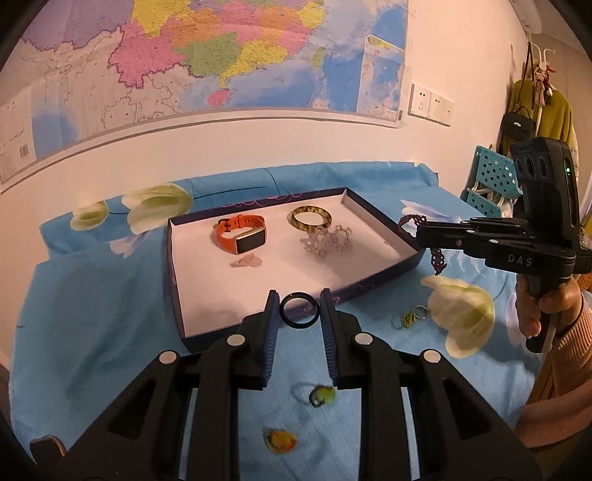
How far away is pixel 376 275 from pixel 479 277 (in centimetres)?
20.2

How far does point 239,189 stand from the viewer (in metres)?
0.373

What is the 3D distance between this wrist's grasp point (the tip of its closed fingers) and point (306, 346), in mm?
84

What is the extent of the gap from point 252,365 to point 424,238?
168 millimetres

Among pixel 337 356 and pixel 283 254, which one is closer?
pixel 337 356

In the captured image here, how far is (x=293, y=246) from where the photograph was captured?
293 mm

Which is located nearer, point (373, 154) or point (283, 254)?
point (283, 254)

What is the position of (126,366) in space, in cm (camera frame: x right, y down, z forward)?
(-15.3, 11.5, 13.5)

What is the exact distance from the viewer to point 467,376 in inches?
5.94

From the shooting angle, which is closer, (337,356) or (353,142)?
(337,356)

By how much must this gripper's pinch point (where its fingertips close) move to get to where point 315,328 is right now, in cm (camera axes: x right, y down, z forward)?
(1.7, 5.0, 7.3)

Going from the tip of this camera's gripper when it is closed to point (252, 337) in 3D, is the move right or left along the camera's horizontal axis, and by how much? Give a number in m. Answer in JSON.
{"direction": "left", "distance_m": 0.018}

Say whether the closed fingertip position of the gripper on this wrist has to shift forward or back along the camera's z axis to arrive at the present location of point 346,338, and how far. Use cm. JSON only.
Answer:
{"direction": "back", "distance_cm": 5.1}

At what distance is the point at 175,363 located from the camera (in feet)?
0.201

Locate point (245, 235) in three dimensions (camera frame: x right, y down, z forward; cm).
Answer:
(-6.2, -0.3, 26.3)

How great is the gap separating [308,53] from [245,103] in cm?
14.5

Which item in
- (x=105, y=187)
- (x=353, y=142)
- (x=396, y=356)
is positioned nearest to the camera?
(x=396, y=356)

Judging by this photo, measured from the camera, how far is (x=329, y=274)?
0.854 feet

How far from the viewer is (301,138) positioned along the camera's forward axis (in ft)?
1.315

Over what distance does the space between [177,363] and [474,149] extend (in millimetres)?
1141

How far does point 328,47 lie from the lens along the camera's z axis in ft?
0.992

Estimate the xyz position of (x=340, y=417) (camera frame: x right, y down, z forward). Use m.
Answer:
(0.033, 0.139, 0.134)

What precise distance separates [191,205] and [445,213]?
507 mm

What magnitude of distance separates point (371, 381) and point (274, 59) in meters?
0.411

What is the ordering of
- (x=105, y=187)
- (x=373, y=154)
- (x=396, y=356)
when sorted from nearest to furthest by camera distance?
1. (x=396, y=356)
2. (x=105, y=187)
3. (x=373, y=154)

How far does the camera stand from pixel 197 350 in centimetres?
16.3

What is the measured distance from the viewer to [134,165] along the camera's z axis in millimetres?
284
